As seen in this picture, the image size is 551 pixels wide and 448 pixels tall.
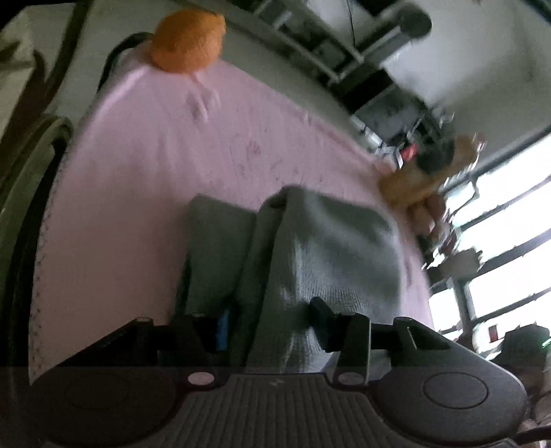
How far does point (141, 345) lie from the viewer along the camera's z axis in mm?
72

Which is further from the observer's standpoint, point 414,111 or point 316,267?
point 414,111

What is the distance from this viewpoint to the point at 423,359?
6.4cm

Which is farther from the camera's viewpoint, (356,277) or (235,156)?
(235,156)

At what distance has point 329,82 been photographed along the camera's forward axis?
195.7 centimetres

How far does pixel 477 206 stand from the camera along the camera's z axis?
226.1cm

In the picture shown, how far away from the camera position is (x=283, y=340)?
125 mm

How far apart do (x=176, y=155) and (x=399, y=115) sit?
247.5 centimetres

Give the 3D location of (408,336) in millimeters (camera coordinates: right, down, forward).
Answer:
(47, 34, 79)

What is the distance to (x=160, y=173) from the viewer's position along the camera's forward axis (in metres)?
0.201

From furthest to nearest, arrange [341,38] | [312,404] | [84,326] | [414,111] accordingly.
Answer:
[414,111]
[341,38]
[84,326]
[312,404]

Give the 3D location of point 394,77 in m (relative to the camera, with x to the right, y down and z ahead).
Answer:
(1.183, -1.669, 2.004)

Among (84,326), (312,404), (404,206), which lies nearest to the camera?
(312,404)

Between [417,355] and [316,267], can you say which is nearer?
[417,355]

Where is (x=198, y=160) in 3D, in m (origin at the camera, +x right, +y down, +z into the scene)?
(-0.078, -0.081, 0.236)

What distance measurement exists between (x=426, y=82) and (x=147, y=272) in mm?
3042

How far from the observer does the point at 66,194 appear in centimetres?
13.7

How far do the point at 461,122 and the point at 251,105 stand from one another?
328.0 centimetres

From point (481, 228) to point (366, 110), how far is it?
5.976ft

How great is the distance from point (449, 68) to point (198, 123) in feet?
9.797

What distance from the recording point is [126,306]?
14.3cm

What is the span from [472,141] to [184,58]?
0.562m

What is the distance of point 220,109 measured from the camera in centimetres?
29.2
